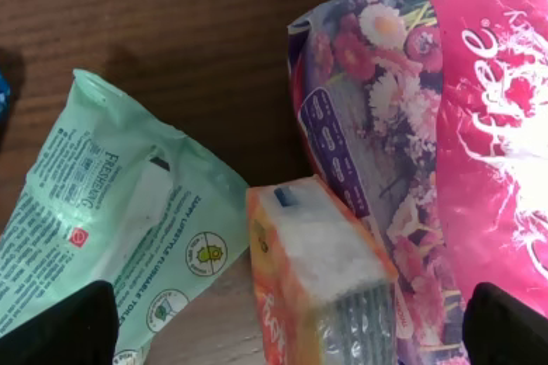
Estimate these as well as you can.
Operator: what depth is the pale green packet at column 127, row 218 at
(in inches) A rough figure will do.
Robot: 5 in.
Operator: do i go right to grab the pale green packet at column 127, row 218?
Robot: No.
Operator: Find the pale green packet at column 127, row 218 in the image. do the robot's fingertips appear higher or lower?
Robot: Lower.
